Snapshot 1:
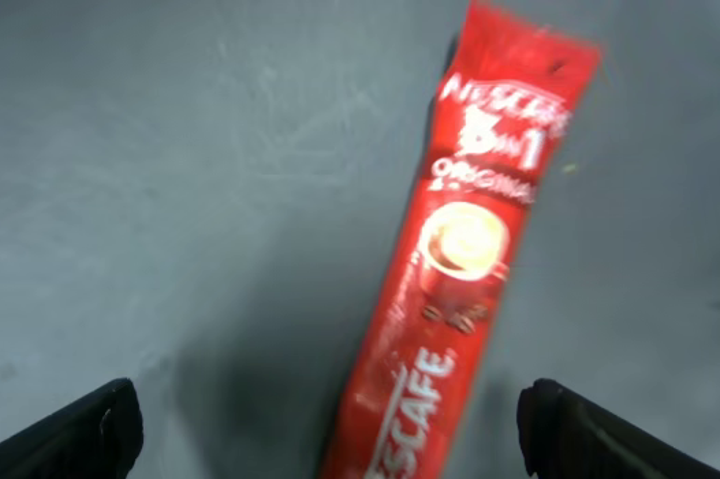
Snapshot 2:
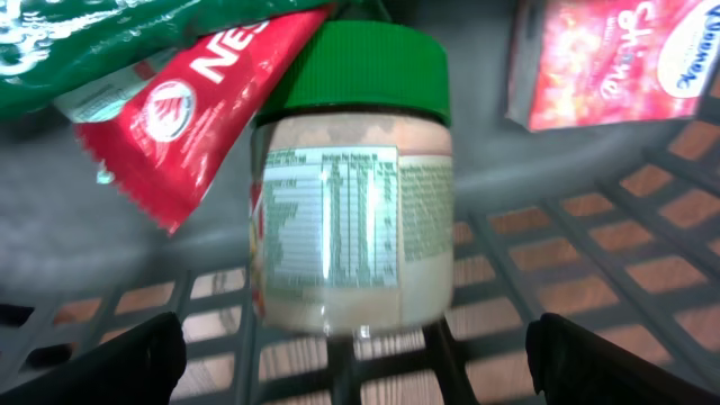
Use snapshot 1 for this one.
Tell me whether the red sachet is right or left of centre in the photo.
right
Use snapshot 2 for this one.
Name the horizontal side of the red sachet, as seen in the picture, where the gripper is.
right
